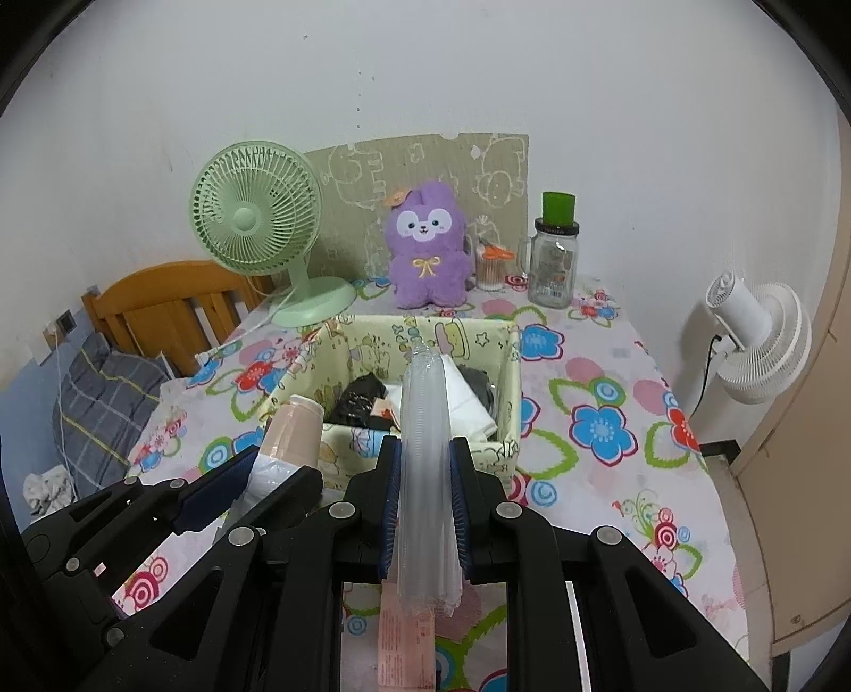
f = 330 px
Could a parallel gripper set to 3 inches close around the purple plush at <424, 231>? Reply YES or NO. NO
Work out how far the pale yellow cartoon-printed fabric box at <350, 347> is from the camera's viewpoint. 35.9 centimetres
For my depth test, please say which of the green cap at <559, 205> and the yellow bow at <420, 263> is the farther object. the yellow bow
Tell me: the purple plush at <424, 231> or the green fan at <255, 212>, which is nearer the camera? the green fan
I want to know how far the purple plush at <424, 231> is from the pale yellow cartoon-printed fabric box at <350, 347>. 25.2 centimetres
